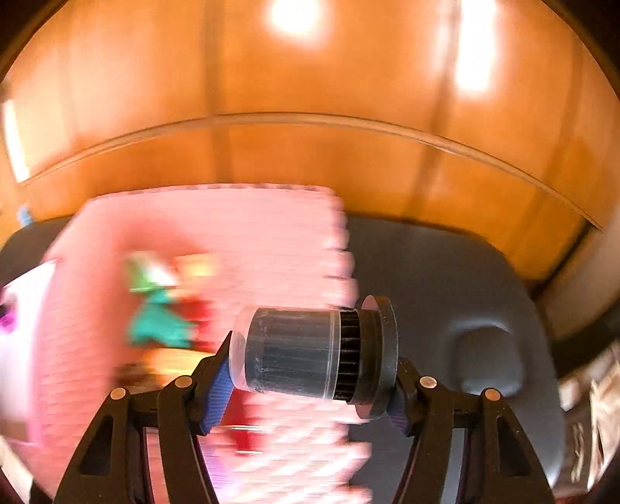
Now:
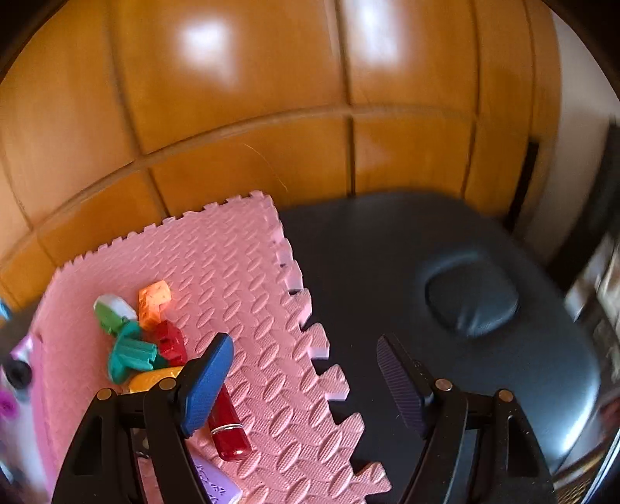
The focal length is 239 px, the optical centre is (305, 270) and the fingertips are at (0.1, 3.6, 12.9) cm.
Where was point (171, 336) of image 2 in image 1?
[203, 318]
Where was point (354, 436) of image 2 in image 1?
[359, 461]
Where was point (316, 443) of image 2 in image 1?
[324, 458]
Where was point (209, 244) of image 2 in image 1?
[266, 229]
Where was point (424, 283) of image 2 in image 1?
[452, 336]
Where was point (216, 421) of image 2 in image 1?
[232, 417]
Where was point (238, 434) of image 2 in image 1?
[252, 435]
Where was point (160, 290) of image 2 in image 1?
[201, 263]
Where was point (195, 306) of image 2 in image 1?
[235, 292]
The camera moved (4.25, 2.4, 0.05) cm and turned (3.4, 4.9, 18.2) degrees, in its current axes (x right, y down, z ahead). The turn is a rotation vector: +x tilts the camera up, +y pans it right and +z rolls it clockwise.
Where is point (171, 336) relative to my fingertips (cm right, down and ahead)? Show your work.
Same point in image 1: (203, 318)
Lens distortion: too large to triangulate
Depth ≈ 19.1 cm
Right of the camera ≈ -12.4 cm
Down from the camera ≈ 6.1 cm
From the fingertips = (right, down, depth) − fingertips = (-12.4, 6.1, 19.1) − (0.1, 3.6, 12.9) = (-12.5, 2.5, 6.2) cm
Between the fingers? no
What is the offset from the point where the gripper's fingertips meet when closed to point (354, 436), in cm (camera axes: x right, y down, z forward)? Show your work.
Same point in image 1: (359, 461)
Lens distortion: too large to triangulate
Depth ≈ 14.5 cm
Right of the camera ≈ 3.7 cm
Down from the camera ≈ 12.5 cm
From the fingertips = (right, down, depth) − fingertips = (3.7, 12.5, 14.5) − (0.1, 3.6, 12.9) = (3.6, 8.9, 1.6) cm
Between the fingers? no
